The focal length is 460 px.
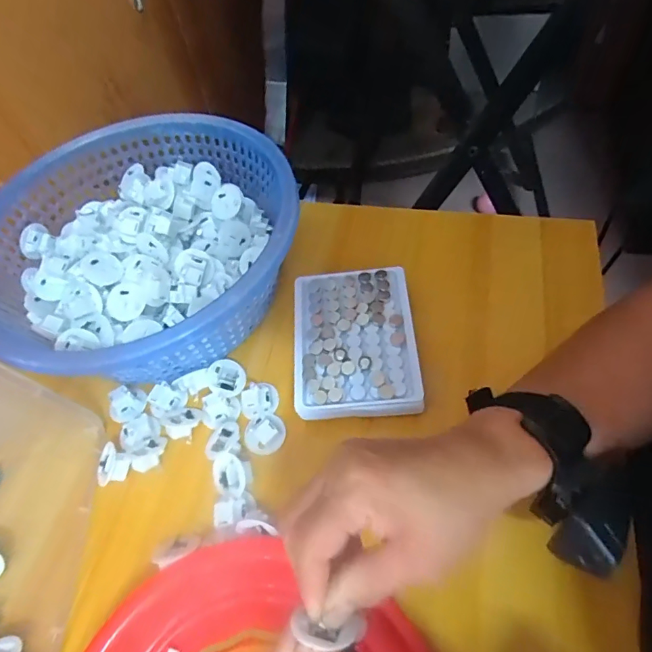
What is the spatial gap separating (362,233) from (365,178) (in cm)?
84.3

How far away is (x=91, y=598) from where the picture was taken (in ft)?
1.046

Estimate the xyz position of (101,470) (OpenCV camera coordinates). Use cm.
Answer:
(-17.6, 11.3, 36.3)

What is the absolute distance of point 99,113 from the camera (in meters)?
0.602

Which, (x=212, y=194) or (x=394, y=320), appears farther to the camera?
(x=212, y=194)

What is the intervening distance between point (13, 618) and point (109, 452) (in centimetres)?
11.9

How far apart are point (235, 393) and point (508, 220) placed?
32.3 cm

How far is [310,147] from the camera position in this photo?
121.2 centimetres

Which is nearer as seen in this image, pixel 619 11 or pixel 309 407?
pixel 309 407

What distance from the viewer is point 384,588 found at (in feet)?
0.744

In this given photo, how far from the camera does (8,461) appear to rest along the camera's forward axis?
38.1 cm

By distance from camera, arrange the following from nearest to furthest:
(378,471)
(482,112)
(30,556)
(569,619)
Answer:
(378,471), (569,619), (30,556), (482,112)

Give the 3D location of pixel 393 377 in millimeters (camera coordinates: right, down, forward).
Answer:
(53, 40, 361)

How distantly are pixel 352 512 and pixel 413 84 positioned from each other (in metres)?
1.092

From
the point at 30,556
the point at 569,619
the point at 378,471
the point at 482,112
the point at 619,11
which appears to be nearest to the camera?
the point at 378,471

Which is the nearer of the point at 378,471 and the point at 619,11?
the point at 378,471

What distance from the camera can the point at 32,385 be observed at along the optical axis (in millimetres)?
329

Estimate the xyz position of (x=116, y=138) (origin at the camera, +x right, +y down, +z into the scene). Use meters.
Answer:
(-0.206, -0.184, 0.456)

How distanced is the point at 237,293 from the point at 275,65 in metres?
0.230

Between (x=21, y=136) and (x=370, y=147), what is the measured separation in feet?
2.886

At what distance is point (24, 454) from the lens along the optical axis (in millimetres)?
381

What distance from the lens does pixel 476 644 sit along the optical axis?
28.4 centimetres

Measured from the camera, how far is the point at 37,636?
309 millimetres
